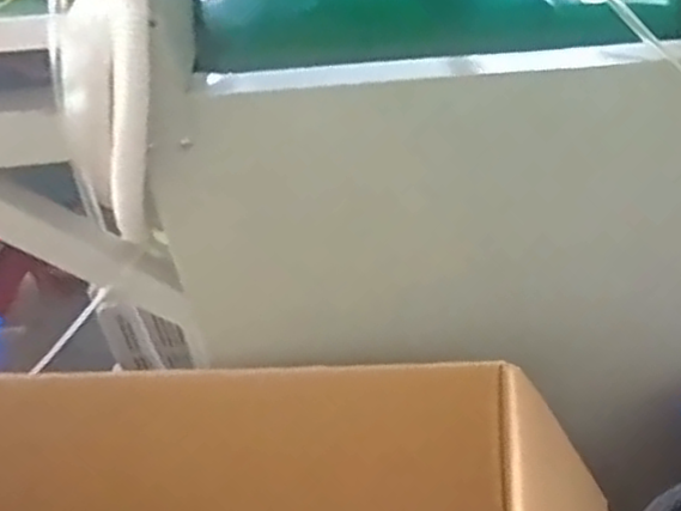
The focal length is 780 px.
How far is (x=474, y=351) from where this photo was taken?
81.6 cm

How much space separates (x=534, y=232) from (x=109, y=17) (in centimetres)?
43.1

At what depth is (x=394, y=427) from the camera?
84.5 cm

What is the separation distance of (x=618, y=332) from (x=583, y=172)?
172mm

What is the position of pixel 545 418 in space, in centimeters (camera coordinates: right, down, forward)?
(17.1, 13.6, 62.7)

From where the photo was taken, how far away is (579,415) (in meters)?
0.793

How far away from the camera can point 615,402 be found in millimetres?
780

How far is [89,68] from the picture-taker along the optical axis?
562 mm

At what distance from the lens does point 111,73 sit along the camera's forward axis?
0.563 meters

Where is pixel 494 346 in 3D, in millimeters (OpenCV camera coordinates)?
(167, 97, 816)

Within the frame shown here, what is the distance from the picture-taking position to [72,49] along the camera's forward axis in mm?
558

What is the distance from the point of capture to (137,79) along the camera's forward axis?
570 mm

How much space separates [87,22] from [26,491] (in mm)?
463

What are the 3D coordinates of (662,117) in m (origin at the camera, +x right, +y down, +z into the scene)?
(0.299, -0.129, 0.683)

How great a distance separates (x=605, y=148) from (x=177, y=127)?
0.383 metres

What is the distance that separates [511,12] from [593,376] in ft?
1.231

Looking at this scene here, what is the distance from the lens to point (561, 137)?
745 millimetres
